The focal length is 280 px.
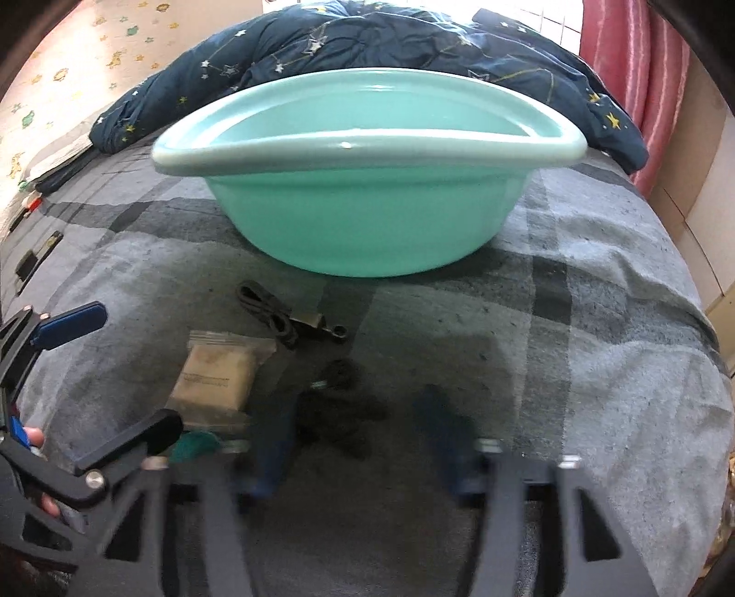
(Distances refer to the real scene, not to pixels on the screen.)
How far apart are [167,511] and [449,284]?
0.161 m

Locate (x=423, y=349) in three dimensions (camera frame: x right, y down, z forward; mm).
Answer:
(29, 14, 131)

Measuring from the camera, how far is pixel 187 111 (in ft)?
1.755

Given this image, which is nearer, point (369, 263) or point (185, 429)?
point (185, 429)

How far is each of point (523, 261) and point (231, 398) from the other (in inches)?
7.20

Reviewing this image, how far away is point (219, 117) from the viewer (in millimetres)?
163

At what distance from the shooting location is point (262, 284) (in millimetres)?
160

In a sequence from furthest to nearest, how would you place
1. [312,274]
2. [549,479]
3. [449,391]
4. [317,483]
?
[312,274]
[449,391]
[317,483]
[549,479]

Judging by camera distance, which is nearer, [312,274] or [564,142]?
[564,142]

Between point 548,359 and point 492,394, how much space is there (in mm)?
40

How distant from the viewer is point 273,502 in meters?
0.093

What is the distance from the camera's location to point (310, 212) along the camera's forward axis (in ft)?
0.333

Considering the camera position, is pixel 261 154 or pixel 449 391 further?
pixel 449 391

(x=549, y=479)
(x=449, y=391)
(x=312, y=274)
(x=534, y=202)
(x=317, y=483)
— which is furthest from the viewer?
(x=534, y=202)

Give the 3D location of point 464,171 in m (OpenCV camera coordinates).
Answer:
(0.035, -0.050, 0.082)

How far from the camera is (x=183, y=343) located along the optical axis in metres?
0.137

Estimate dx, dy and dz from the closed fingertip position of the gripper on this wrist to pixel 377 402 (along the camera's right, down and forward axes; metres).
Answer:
(0.005, -0.001, -0.011)

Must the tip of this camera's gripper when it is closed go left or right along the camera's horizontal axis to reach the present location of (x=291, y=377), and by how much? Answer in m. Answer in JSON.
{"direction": "left", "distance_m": 0.035}

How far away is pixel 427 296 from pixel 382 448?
3.19 inches

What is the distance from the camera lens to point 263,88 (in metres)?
0.186

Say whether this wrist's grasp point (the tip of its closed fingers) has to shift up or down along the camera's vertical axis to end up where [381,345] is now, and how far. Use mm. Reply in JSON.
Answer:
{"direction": "up", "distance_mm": 24}

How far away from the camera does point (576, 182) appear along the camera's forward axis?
0.784 ft

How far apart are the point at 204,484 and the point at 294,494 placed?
4.5cm

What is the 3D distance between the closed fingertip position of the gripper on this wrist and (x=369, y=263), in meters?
0.064

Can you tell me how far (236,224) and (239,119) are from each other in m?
0.128

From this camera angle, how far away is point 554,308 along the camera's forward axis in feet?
0.457

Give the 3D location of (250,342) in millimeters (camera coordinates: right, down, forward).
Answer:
(-56, 12, 132)
